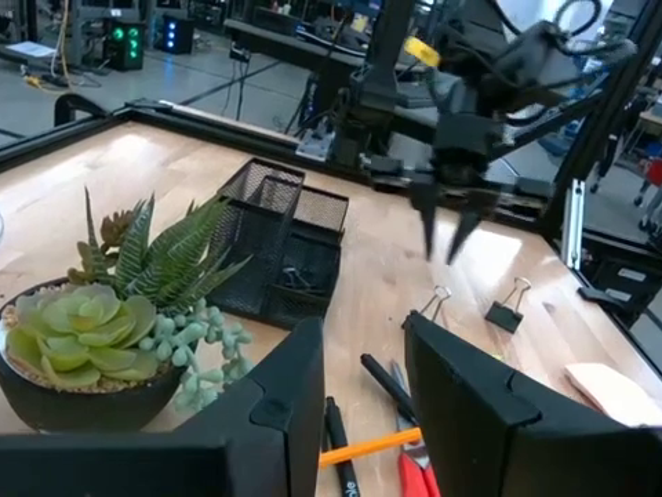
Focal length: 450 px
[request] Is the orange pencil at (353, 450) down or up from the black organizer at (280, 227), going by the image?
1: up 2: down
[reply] 2
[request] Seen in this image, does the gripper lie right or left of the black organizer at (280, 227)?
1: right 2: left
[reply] 1
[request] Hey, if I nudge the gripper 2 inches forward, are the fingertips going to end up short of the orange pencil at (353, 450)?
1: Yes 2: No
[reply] 1
